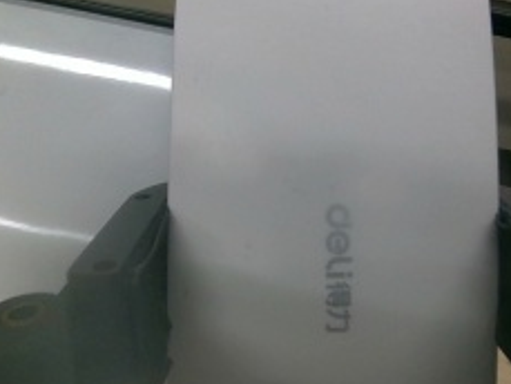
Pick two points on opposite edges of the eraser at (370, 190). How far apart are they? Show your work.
Physical size ≈ 5.8 cm
Opposite edges: (168, 190), (496, 190)
Size in the image = 496 - 168 = 328 px
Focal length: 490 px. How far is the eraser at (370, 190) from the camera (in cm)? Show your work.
Depth = focal length × physical size / size in the image = 490 × 5.8 / 328 = 8.7 cm
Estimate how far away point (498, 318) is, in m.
0.087
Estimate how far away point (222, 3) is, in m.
0.088
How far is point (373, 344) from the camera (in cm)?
8.4
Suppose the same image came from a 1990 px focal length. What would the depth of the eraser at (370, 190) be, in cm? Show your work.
Depth = focal length × physical size / size in the image = 1990 × 5.8 / 328 = 35.2 cm
